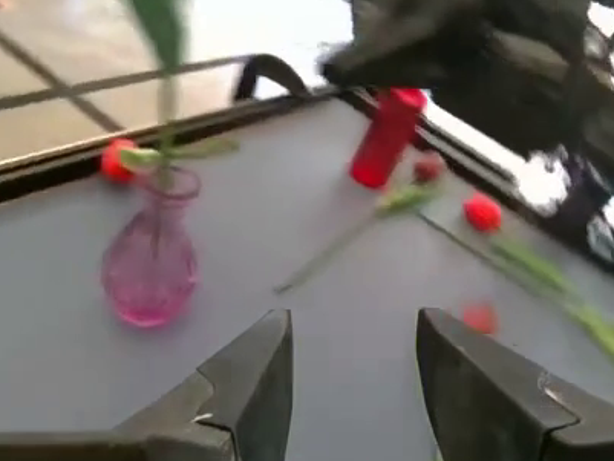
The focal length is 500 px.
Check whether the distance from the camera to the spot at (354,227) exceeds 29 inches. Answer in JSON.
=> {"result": false}
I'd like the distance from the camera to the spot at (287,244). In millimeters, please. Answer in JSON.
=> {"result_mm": 451}
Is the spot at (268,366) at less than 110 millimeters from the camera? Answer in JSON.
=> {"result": true}
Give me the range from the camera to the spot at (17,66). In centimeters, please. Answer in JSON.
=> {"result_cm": 208}
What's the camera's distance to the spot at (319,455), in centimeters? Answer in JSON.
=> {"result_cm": 30}
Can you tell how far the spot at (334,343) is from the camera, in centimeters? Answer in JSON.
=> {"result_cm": 38}
